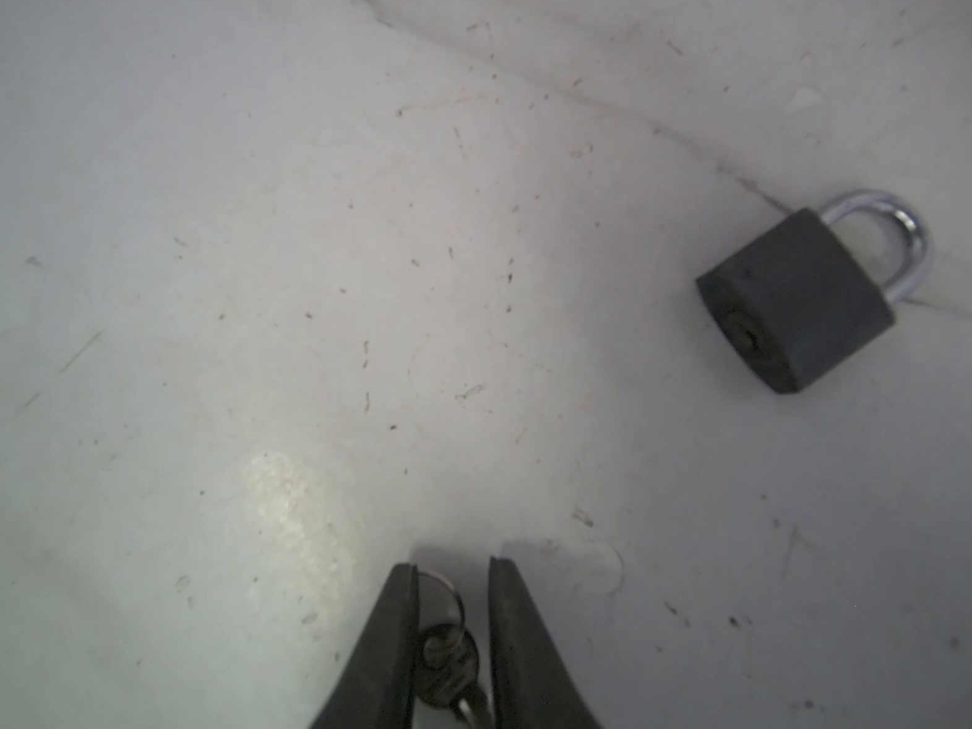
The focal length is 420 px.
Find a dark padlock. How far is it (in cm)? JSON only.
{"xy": [795, 302], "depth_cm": 9.4}
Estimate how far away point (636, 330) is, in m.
0.106
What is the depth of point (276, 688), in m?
0.096
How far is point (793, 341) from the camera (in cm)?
9.3
